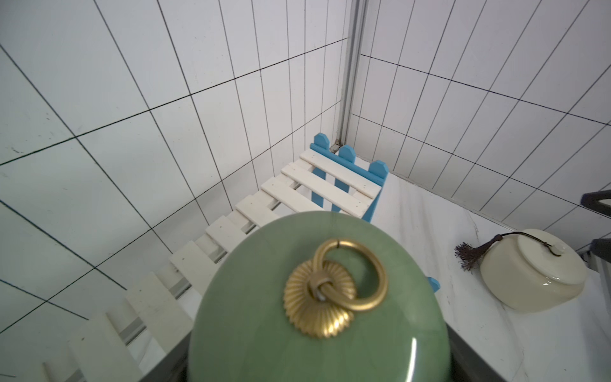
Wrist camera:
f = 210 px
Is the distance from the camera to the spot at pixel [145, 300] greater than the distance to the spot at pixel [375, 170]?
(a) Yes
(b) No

b

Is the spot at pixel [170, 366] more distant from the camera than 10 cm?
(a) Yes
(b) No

b

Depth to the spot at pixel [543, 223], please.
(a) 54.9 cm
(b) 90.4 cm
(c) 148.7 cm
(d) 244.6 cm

a

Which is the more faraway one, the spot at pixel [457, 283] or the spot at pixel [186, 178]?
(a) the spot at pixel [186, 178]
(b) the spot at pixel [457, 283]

b

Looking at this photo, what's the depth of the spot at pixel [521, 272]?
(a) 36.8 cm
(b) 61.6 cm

a

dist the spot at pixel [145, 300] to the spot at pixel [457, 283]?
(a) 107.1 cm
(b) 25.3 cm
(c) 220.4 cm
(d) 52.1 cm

d

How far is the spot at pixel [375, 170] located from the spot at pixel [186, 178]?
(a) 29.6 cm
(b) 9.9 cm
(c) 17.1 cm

a

